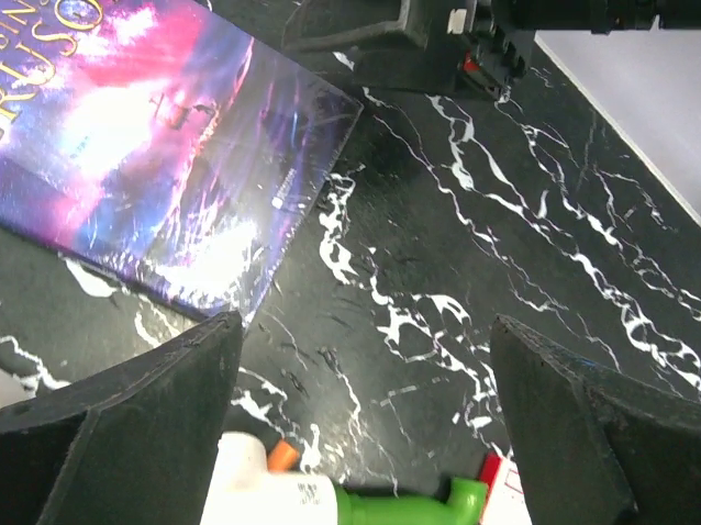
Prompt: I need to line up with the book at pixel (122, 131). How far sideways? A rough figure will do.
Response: Left: 118mm

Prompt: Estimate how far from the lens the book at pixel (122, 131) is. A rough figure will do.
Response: 228mm

